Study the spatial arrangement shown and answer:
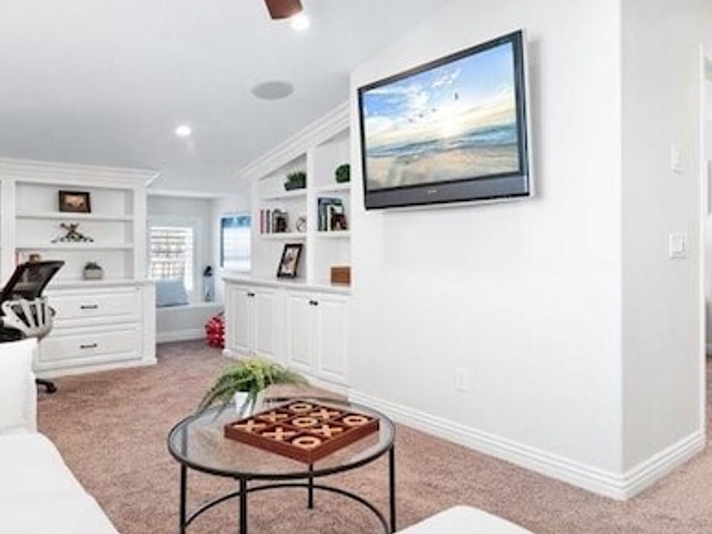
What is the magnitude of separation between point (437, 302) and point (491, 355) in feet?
1.56

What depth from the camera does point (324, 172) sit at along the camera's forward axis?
17.1 feet

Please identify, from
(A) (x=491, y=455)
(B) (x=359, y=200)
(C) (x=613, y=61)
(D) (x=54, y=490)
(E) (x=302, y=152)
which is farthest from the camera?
(E) (x=302, y=152)

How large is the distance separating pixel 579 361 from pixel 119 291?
4264 millimetres

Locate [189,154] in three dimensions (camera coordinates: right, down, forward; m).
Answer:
(-1.62, -1.10, 5.80)

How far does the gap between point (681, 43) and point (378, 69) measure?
1.82 m

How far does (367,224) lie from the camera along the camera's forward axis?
4104 mm

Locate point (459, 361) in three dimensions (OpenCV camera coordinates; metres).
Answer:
(0.58, 0.53, 3.44)

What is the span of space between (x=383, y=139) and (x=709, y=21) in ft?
6.19

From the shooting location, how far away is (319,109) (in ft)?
16.1

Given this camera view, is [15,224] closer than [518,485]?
No

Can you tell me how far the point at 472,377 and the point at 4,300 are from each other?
341 cm

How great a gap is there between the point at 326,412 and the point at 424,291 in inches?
61.9

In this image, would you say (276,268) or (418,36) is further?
(276,268)

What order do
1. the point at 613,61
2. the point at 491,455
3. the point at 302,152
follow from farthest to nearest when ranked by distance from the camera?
the point at 302,152, the point at 491,455, the point at 613,61

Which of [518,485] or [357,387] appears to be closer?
[518,485]

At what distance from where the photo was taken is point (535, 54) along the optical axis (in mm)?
2988

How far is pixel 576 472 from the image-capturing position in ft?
9.35

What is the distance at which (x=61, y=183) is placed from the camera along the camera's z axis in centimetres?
573

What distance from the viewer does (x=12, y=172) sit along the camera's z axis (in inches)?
212

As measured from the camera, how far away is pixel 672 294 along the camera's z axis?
3027 millimetres

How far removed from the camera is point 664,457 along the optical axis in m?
2.95

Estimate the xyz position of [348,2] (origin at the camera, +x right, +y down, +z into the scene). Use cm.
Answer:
(-4, -151, 341)
